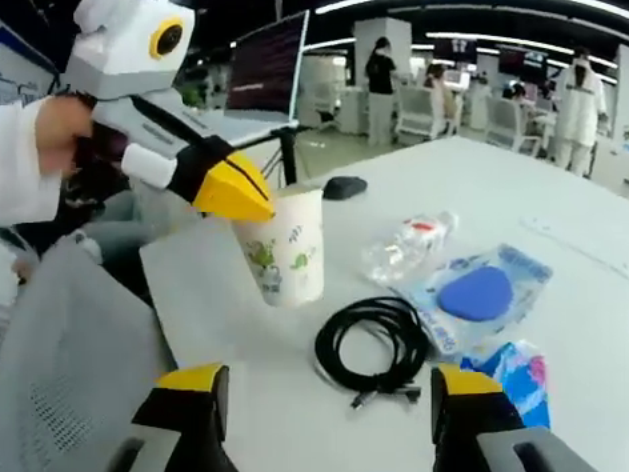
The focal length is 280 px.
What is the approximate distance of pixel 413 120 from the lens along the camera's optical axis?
270.2 centimetres

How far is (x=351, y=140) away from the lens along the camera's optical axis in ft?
12.932

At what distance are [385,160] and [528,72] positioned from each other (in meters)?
2.948

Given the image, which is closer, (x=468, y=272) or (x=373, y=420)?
(x=373, y=420)

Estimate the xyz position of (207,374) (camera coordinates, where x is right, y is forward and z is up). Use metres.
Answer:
(-0.041, 0.093, -0.053)

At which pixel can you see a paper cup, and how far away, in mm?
(284,247), 187 mm

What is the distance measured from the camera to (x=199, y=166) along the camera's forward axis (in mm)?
144

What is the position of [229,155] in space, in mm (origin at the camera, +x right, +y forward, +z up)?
(-55, 172, 52)

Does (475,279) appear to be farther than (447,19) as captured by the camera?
No

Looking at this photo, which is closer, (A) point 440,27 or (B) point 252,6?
(B) point 252,6

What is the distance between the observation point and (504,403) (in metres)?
0.063

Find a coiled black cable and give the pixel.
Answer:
[377, 350]

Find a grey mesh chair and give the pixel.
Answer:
(71, 370)

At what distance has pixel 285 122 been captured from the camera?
52.1cm

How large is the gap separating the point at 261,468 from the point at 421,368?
0.170 m

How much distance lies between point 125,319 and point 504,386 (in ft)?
1.307

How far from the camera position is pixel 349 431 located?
0.627 ft

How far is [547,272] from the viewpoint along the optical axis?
0.273 metres

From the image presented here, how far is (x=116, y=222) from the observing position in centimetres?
104.1

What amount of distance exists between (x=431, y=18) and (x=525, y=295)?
5.490 meters
